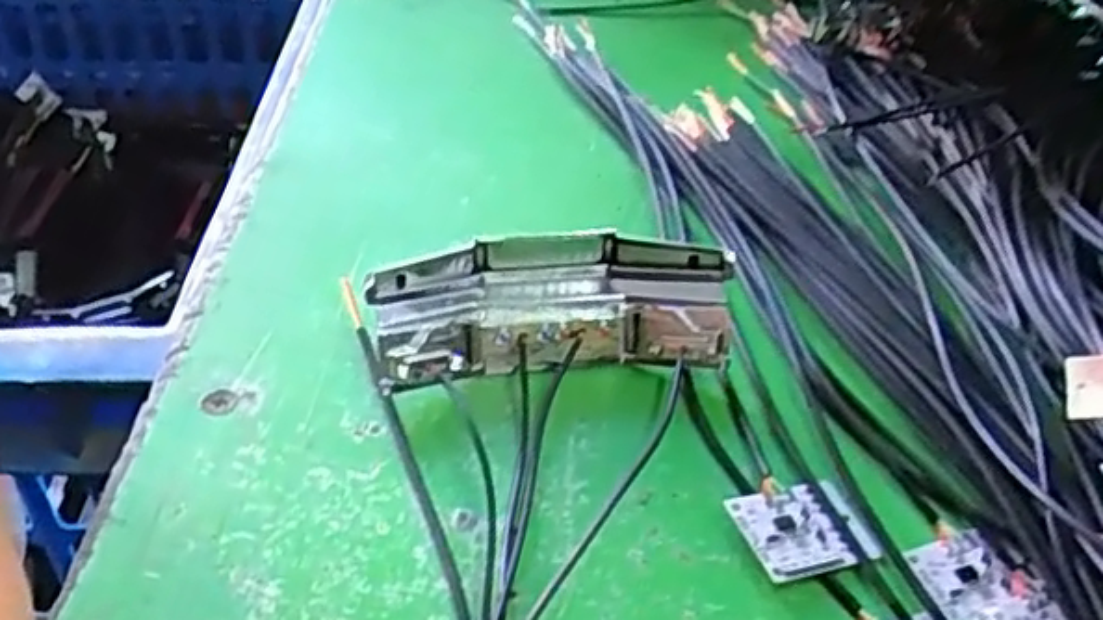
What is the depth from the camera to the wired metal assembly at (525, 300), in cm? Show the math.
Edges: (363, 300), (732, 270)
Physical size across the line of sight ≈ 10.4 cm
Apparent size = √((732 − 363)² + (300 − 270)²) = 370 px
Focal length ≈ 1090 px
Depth = focal length × physical size ÷ apparent size = 1090 × 10.4 ÷ 370 = 30.6 cm
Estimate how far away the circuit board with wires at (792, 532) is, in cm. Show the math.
Edges: (723, 501), (880, 556)
Physical size across the line of sight ≈ 4.1 cm
Apparent size = √((880 − 723)² + (556 − 501)²) = 166 px
Depth = focal length × physical size ÷ apparent size = 1090 × 4.1 ÷ 166 = 26.9 cm
